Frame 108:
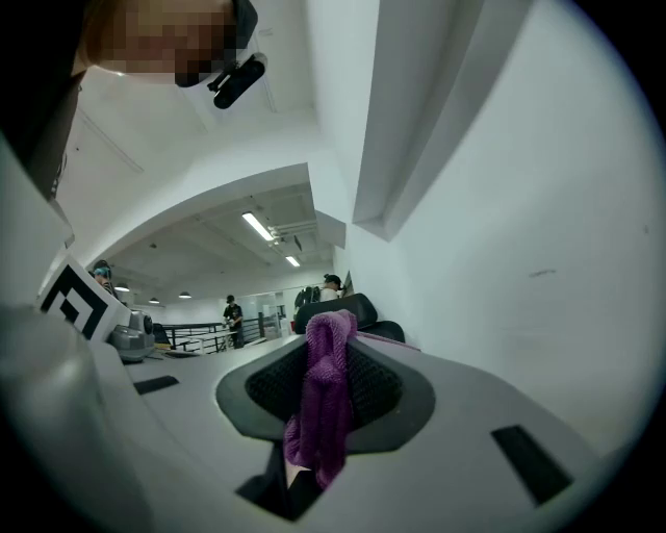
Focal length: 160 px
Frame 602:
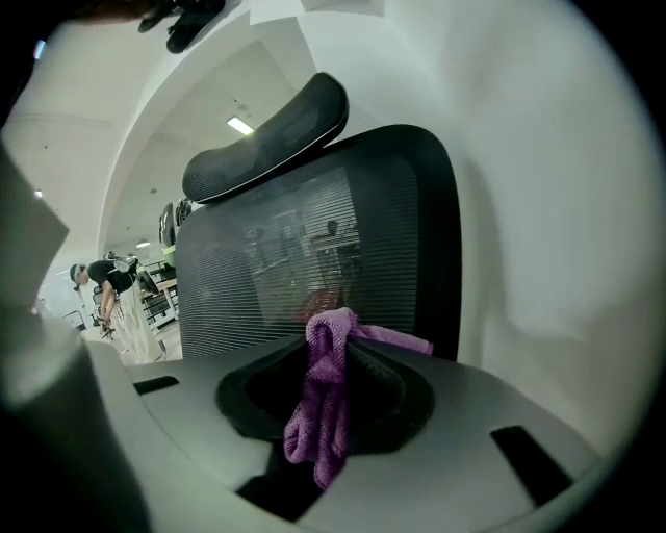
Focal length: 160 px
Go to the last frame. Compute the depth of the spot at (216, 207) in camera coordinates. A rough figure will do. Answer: approximately 0.27 m
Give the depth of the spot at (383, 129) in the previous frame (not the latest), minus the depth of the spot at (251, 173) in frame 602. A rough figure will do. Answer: 0.10 m
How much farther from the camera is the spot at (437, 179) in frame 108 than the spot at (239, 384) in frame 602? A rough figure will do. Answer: 0.30 m
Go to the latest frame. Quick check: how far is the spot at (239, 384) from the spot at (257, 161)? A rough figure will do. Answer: approximately 0.32 m
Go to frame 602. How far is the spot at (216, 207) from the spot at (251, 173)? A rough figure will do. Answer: approximately 0.10 m
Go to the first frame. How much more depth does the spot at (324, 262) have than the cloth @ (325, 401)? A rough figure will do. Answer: approximately 5.69 m
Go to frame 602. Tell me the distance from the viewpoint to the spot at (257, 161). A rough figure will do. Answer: approximately 0.24 m
